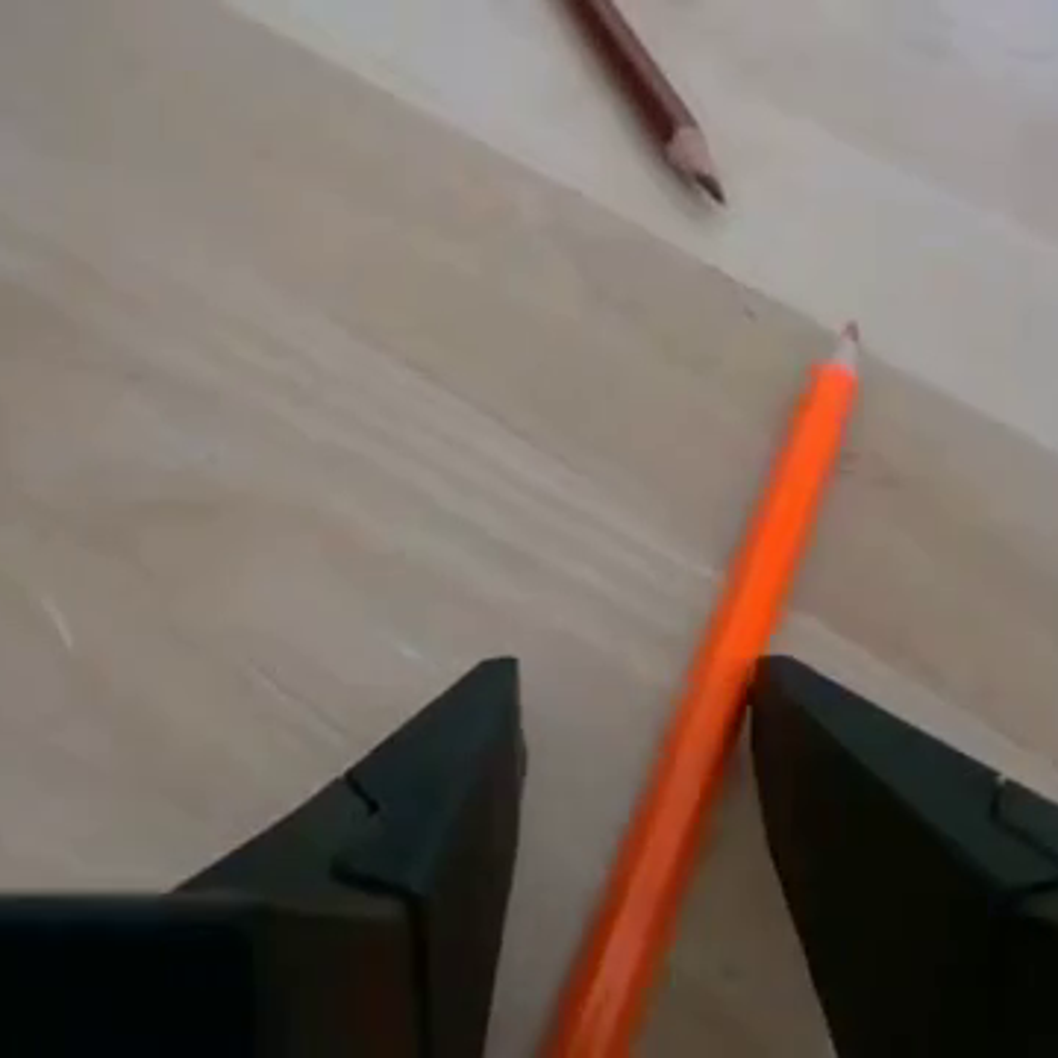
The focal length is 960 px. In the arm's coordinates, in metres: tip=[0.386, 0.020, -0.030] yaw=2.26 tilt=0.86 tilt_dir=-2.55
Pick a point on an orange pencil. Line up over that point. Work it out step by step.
Orange pencil: pixel (727, 636)
Going straight down, the gripper lands at: (632, 698)
Offset right in the image ≈ 0.006 m
Offset up in the image ≈ 0.001 m
Image right, in the arm's axes = (cos(yaw), sin(yaw)) = (cos(2.26), sin(2.26)) = (-0.636, 0.772)
Image up, in the arm's axes = (-sin(yaw), cos(yaw)) = (-0.772, -0.636)
Move = offset right × image right + offset up × image up = 0.006 × (-0.636, 0.772) + 0.001 × (-0.772, -0.636) = (-0.005, 0.004) m
Goal = tip + move = (0.386, 0.020) + (-0.005, 0.004) = (0.381, 0.024) m
Distance to move = √((-0.005)² + 0.004²) = 0.006 m
Lined up to begin with (within 0.02 m)? 0.006 < 0.02, so yes
